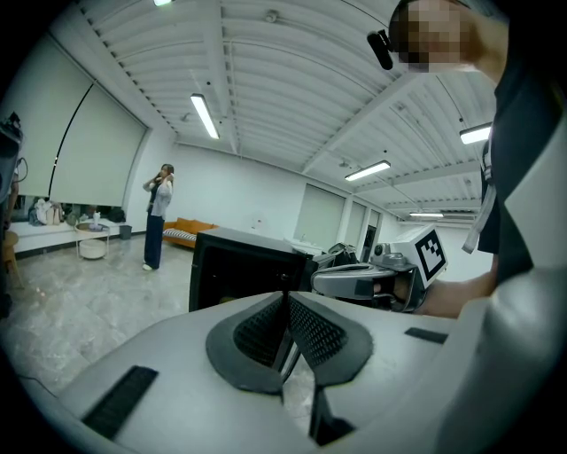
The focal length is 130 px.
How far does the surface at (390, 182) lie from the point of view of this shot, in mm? 2786
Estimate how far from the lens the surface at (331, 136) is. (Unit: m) 2.161
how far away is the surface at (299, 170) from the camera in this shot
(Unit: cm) 366.6
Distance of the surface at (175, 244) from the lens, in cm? 279.6
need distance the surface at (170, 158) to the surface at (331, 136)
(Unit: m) 4.355
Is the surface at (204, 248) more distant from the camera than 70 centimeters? No
